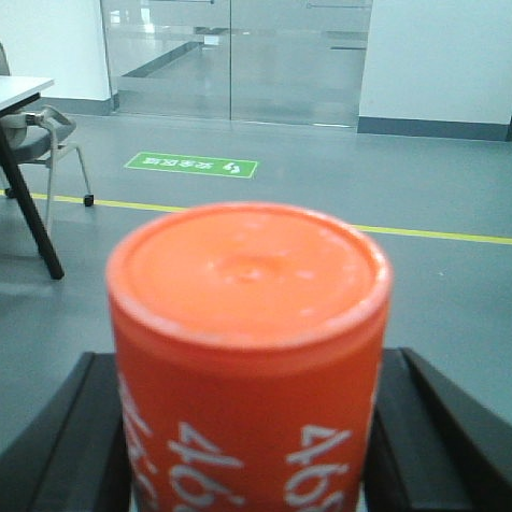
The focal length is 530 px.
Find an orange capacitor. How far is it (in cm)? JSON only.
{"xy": [249, 355], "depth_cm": 6.9}
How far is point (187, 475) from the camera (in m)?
0.078
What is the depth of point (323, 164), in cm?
320.4
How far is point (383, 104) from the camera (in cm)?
358.2
